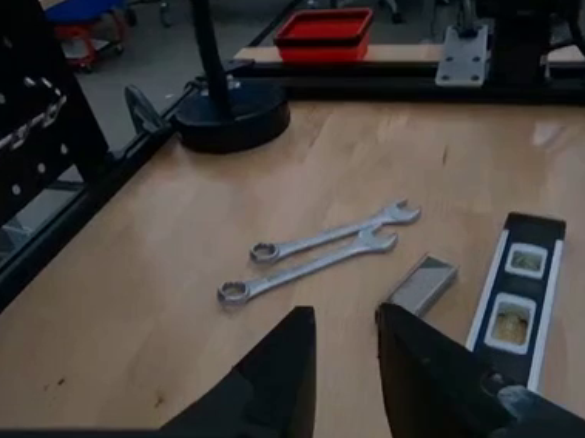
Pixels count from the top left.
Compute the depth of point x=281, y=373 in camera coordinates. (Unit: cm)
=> Seen from the camera, point x=281, y=373 lies at a depth of 7.1cm.
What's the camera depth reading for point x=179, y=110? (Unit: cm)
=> The camera is separated from point x=179, y=110 by 56.1cm.
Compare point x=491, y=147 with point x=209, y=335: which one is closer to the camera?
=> Between point x=491, y=147 and point x=209, y=335, the one more in the foreground is point x=209, y=335.
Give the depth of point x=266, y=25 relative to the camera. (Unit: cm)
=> The estimated depth of point x=266, y=25 from the camera is 327.9cm.
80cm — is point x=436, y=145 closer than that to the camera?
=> Yes.
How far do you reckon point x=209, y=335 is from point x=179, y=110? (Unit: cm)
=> The real-world distance between point x=209, y=335 and point x=179, y=110 is approximately 31.0cm.
